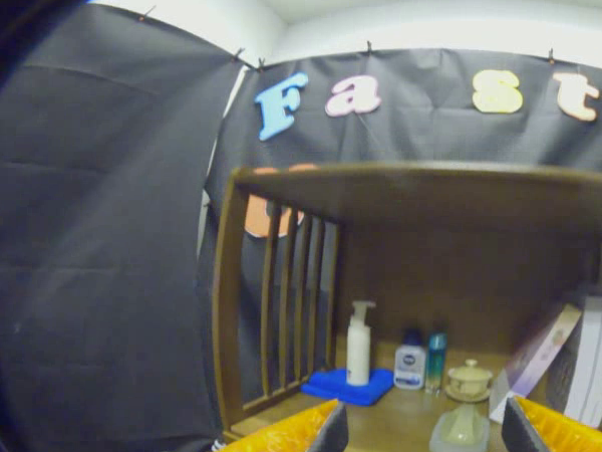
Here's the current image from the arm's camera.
| excess range of pixel (513, 316) relative to the wooden cabinet at (467, 202) | 100 millimetres. |
| distance from the countertop at (397, 438) to the blue cloth at (338, 388) | 170 millimetres. |
| extra camera distance the pale lidded cup at (469, 380) compared to the countertop at (397, 438) | 89 millimetres. |
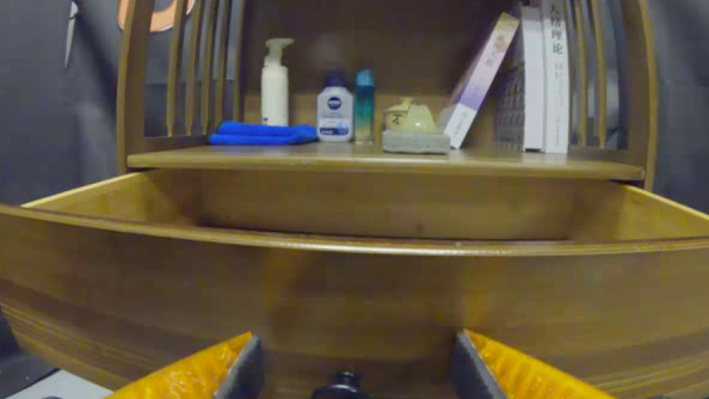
| excess range of the white pump bottle at (275, 83) relative to the pulled-out brown wooden drawer at (378, 295) | 458 millimetres. |
| distance from the folded blue cloth at (261, 134) to the pulled-out brown wooden drawer at (378, 295) | 458 millimetres. |
| extra camera distance pixel (279, 44) compared to pixel (509, 258) | 463 millimetres. |
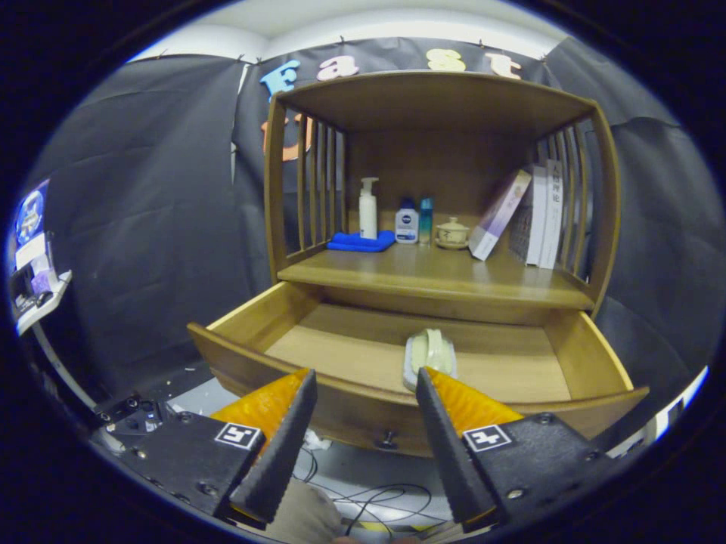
| excess range of the drawer at (367, 344) relative to the small knob at (386, 440) | 209 millimetres. |
| distance from the small knob at (386, 440) to the countertop at (412, 275) | 292 millimetres. |
| extra camera distance the countertop at (412, 275) compared to the pale soap dish at (429, 357) | 80 millimetres. |
